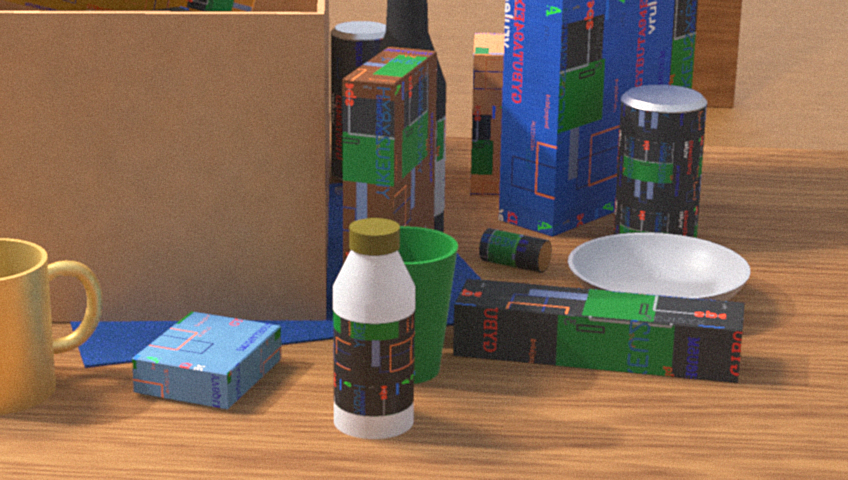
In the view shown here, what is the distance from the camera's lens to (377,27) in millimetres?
1467

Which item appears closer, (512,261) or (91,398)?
(91,398)

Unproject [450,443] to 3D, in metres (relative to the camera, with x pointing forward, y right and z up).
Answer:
(1.045, 0.016, -0.124)

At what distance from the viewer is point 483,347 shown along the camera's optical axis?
1.158m

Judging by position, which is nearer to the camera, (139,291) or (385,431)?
(385,431)

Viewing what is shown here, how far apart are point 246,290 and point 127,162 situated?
0.401ft

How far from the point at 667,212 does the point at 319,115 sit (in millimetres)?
317

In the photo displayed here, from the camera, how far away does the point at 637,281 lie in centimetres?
128.6

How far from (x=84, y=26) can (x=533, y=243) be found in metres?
0.377

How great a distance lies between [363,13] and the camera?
4.992 metres

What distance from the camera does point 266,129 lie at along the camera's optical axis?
116.3 centimetres

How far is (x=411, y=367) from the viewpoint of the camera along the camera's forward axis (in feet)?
3.445

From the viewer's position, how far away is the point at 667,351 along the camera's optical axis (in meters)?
1.132

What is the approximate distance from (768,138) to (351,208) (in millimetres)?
2872

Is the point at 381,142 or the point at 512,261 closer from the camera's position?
the point at 381,142

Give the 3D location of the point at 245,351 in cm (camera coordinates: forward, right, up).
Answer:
(110.2, -11.4, -7.1)

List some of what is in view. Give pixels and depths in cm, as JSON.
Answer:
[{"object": "battery", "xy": [515, 250], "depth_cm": 130.4}, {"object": "box", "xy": [599, 330], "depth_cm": 113.7}]

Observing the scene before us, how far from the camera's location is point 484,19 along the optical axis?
4944mm
